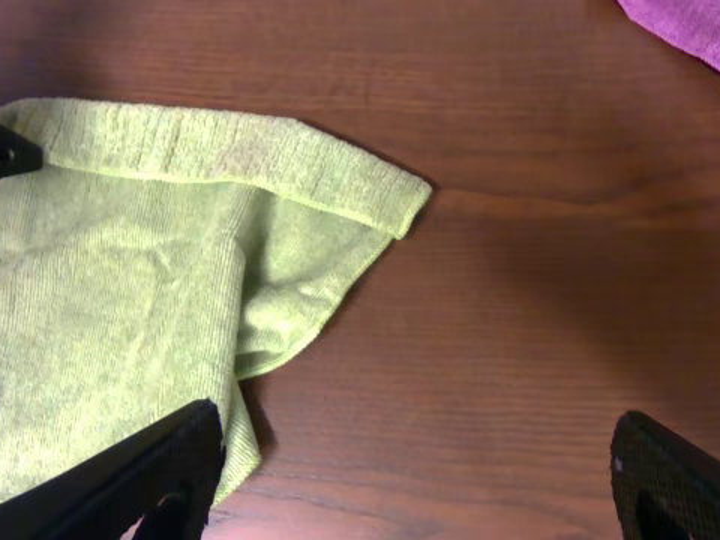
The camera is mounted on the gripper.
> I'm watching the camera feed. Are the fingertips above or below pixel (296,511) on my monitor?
above
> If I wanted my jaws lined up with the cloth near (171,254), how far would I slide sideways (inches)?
left 6.0 inches
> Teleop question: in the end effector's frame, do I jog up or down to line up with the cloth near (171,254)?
down
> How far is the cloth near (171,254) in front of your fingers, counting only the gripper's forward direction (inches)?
8.1 inches
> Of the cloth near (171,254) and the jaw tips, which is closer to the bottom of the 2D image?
the jaw tips
